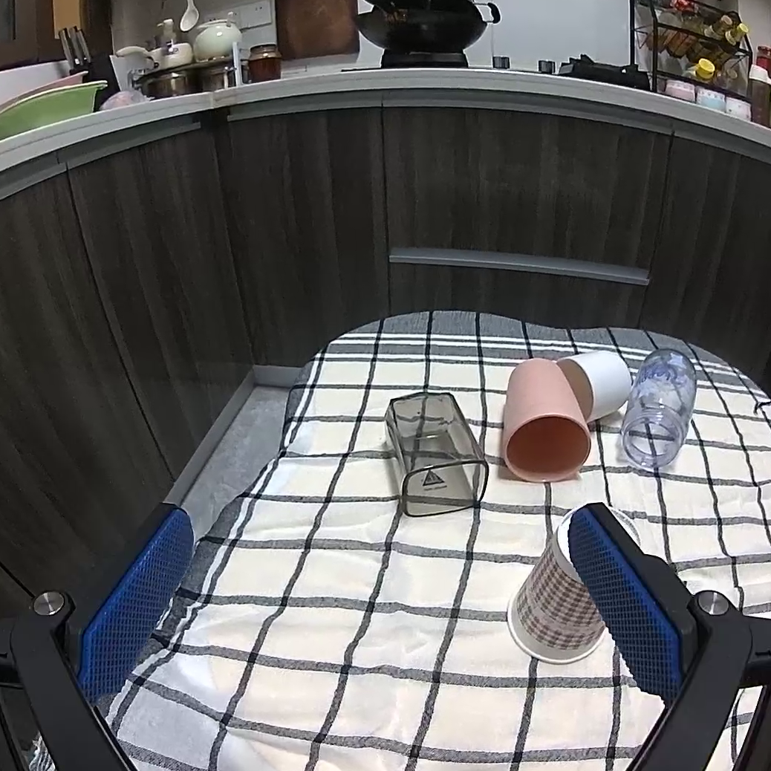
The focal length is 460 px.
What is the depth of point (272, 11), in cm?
110.8
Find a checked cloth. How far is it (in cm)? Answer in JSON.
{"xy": [355, 587], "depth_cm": 30.1}
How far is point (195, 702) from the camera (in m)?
0.221
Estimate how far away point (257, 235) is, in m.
1.024
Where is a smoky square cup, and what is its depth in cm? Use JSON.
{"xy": [435, 454], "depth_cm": 34.0}
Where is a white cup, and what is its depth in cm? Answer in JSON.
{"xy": [600, 379], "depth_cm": 39.6}
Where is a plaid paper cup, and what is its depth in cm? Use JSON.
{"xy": [552, 604], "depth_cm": 22.7}
